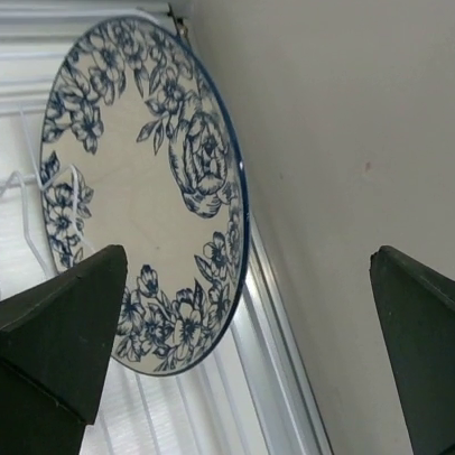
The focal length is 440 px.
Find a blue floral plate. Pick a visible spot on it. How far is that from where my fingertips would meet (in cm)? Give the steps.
Where the fingertips would meet: pixel (247, 255), depth ≈ 14.9 cm
Blue floral plate: pixel (146, 197), depth ≈ 27.4 cm
Forward = object depth − fingertip depth = 27.4 − 14.9 = 12.5 cm
Right of the fingertips ≈ -6.5 cm
Down from the fingertips ≈ -1.8 cm
Straight-line distance = √(forward² + right² + down²) = √(12.5² + (-6.5)² + (-1.8)²) = 14.2 cm
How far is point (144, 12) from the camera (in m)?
0.480
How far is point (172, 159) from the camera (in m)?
0.252
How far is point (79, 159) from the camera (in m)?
0.324
